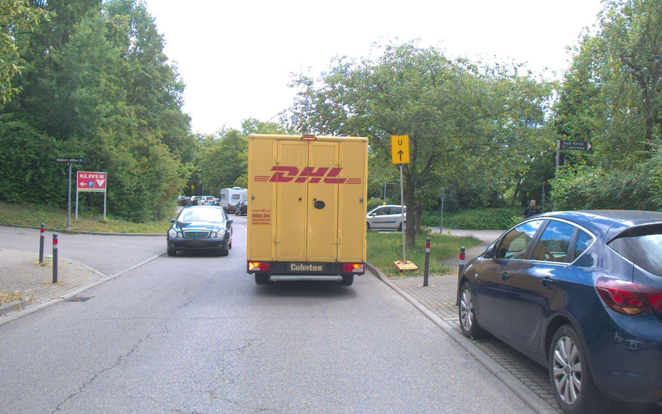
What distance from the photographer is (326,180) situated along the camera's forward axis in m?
10.1

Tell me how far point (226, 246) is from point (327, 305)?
921 cm

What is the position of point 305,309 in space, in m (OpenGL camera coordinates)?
(-0.38, -1.43, -8.76)

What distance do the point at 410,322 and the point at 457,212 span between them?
112 feet

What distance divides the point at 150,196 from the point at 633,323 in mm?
27697

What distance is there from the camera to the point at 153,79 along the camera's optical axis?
114ft

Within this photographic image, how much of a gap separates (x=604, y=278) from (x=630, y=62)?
1406 centimetres

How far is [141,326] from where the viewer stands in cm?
743

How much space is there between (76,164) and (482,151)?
17.3 m

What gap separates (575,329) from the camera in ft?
14.3

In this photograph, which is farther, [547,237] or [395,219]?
[395,219]

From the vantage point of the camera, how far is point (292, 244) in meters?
10.1

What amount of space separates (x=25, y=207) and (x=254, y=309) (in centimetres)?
2063

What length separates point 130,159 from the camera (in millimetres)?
27904

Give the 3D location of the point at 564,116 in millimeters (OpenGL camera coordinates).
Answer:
(9454, 3495, -24027)

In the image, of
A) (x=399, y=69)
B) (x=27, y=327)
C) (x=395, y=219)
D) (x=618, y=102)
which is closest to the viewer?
(x=27, y=327)

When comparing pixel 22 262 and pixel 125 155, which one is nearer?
pixel 22 262

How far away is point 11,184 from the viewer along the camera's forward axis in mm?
25447

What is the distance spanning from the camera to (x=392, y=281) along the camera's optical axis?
1200 centimetres

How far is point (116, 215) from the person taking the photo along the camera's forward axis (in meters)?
27.9

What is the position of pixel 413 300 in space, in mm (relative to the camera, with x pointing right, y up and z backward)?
(1346, -1445, -9644)

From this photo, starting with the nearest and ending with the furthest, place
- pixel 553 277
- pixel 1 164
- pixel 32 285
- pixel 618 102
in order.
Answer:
pixel 553 277 → pixel 32 285 → pixel 618 102 → pixel 1 164

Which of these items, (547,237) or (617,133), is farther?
(617,133)
